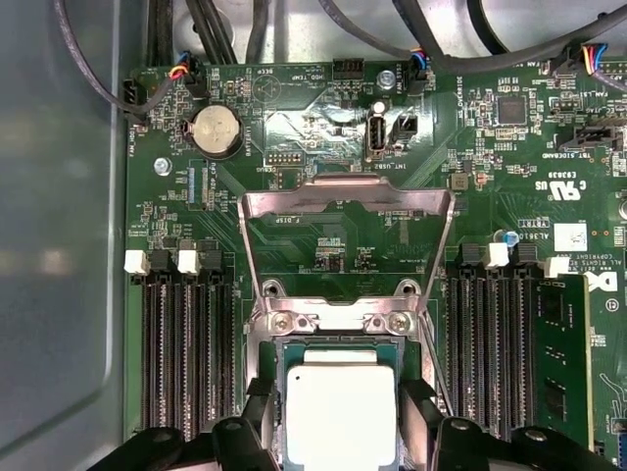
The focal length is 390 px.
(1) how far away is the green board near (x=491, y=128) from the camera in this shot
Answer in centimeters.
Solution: roughly 16.0 centimetres
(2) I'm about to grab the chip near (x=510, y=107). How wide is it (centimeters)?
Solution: roughly 1.1 centimetres
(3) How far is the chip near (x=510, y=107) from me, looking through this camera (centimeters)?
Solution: roughly 16.0 centimetres
